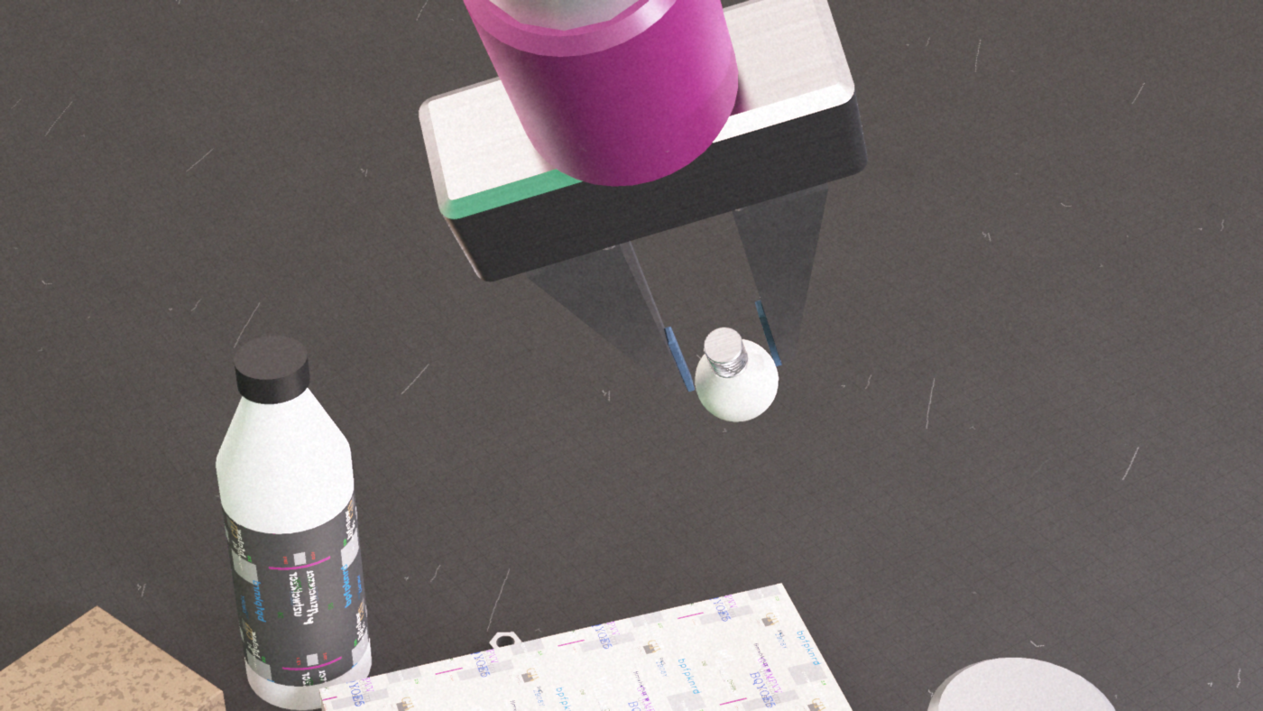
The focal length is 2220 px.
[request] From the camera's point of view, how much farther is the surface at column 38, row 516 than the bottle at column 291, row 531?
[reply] The difference in camera distance, the surface at column 38, row 516 minus the bottle at column 291, row 531, is 16.9 cm.
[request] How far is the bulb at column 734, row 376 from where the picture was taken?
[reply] The bulb at column 734, row 376 has a depth from the camera of 66.0 cm.
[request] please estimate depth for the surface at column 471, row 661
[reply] The camera sees the surface at column 471, row 661 at a depth of 98.8 cm.
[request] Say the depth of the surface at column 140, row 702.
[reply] Along the camera's viewing axis, the surface at column 140, row 702 is 96.4 cm out.
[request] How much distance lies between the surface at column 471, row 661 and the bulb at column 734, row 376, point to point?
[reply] A string stretched from the surface at column 471, row 661 to the bulb at column 734, row 376 would measure 36.7 cm.
